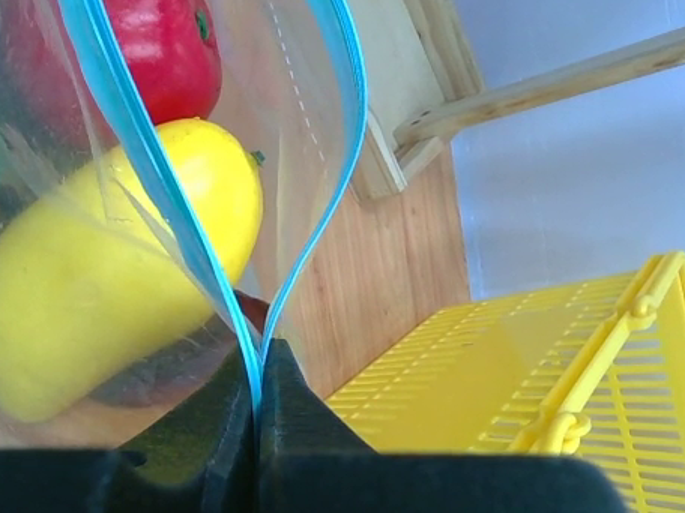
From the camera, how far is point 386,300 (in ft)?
1.985

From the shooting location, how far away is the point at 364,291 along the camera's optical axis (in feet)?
1.901

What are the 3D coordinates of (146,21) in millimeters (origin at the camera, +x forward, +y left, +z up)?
(191, 65, 78)

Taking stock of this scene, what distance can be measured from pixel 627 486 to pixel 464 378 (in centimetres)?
30.5

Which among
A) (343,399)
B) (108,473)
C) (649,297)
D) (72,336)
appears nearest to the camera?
(108,473)

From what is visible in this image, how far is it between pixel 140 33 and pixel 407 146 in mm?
455

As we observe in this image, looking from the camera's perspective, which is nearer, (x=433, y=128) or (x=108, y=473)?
(x=108, y=473)

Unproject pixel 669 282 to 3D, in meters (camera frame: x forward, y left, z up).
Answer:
(0.470, -0.249, -0.021)

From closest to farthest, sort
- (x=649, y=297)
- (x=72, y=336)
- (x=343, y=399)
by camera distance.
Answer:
(x=72, y=336), (x=649, y=297), (x=343, y=399)

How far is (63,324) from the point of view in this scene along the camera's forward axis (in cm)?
18.3

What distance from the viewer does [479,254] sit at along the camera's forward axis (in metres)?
0.744

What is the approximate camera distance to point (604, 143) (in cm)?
64.4

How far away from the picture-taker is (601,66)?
19.67 inches

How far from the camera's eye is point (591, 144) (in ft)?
2.143

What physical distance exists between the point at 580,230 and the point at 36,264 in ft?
1.984

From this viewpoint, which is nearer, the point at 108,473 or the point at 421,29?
the point at 108,473

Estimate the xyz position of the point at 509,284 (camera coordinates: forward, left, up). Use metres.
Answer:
(0.723, -0.200, -0.034)

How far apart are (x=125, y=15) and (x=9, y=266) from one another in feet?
0.299

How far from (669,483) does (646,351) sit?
0.142 m

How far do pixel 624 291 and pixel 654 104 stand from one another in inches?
9.72

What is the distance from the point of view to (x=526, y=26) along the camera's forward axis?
687 mm

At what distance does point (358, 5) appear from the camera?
0.617 m
